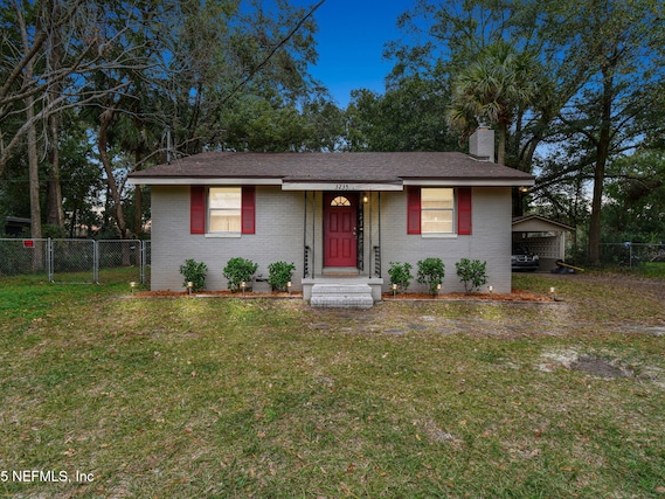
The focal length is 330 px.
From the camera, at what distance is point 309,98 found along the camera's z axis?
76.0 ft

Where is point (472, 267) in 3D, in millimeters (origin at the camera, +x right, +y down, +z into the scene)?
(3919, 489, 9172)

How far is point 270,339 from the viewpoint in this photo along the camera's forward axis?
17.7 ft

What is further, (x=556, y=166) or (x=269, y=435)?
(x=556, y=166)

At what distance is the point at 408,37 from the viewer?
69.3 feet

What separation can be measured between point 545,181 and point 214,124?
750 inches

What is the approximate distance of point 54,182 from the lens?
1664cm

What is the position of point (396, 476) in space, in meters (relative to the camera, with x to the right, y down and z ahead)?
(0.46, 1.60, 2.34)

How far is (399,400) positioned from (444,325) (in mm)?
3272

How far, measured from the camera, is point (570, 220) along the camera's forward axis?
23051 mm

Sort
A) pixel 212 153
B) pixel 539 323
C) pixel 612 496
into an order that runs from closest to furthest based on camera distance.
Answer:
pixel 612 496 → pixel 539 323 → pixel 212 153

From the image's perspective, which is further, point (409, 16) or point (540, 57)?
point (409, 16)

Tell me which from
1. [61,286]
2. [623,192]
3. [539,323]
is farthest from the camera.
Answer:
[623,192]

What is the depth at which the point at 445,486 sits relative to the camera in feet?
7.27

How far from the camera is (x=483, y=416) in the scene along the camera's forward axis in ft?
10.1

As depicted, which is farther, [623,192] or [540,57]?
[623,192]

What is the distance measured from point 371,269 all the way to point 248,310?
3819 mm

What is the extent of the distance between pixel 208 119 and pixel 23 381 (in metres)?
16.5

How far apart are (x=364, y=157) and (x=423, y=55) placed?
525 inches

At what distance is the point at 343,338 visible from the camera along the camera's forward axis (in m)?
5.49

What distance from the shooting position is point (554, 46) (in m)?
14.3

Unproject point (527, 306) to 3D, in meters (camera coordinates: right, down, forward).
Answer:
(4.77, 1.40, 8.01)

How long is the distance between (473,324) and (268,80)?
64.1 ft
